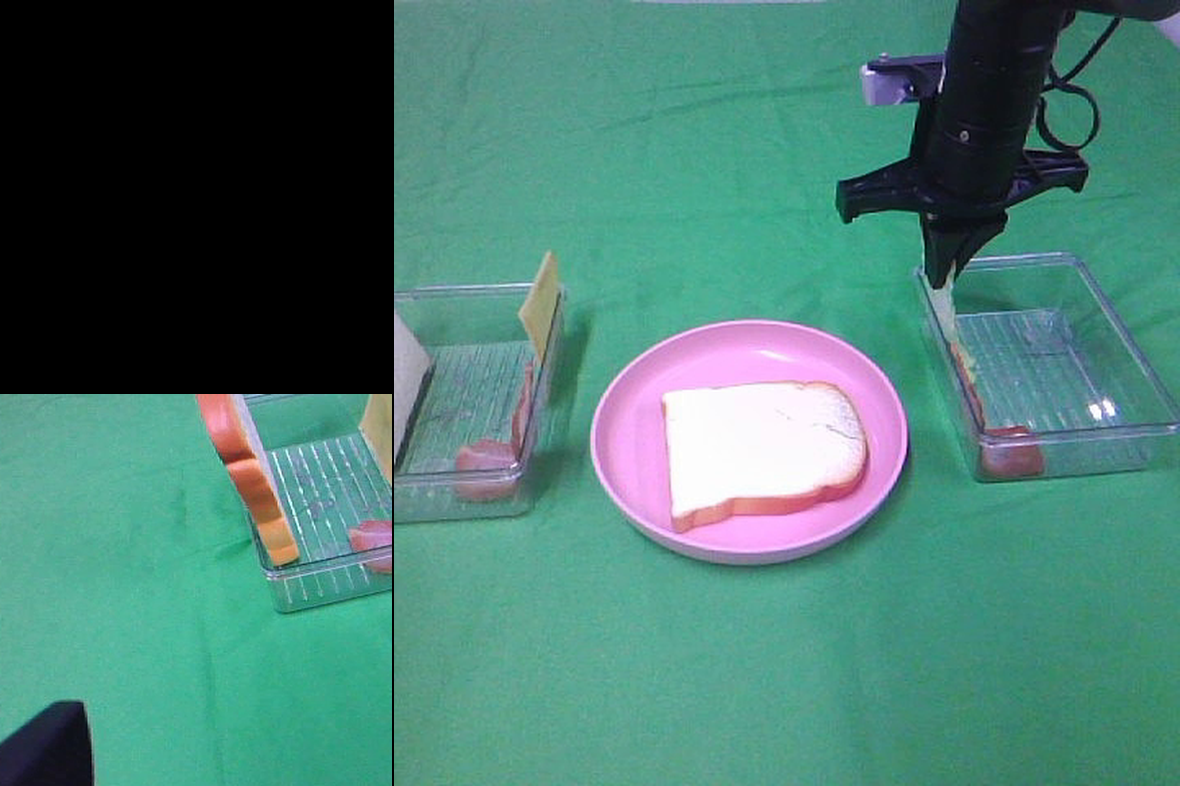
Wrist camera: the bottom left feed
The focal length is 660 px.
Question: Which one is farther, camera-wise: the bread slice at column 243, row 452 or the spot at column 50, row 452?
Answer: the spot at column 50, row 452

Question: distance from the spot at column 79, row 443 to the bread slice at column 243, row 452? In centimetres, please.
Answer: 25.1 cm

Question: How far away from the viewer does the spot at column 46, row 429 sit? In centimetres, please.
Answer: 61.9 cm

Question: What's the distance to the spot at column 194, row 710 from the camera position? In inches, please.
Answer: 16.1 in

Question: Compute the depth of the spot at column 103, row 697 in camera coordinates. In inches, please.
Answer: 16.8 in

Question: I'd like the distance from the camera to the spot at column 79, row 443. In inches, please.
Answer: 23.6 in

